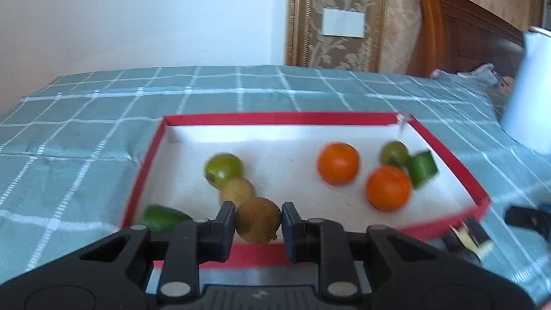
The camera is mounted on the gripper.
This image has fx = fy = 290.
Between the brown kiwi at column 259, row 216 and the green fruit at column 221, row 168, the one lying at greater depth is the green fruit.
Side to side, the width of the partly hidden orange fruit at column 338, row 159 is about 4.0 cm.
Of the partly hidden orange fruit at column 338, row 159 and the red-rimmed white tray at column 278, row 146, the more distant from the viewpoint is the red-rimmed white tray.
